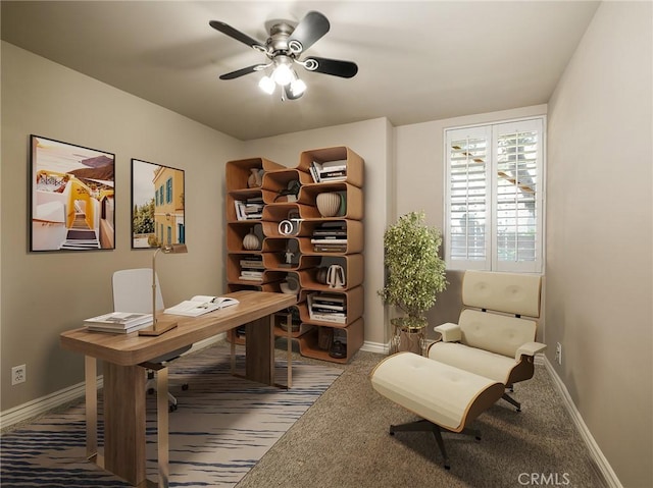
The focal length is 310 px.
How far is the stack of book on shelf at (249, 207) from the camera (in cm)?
369.1
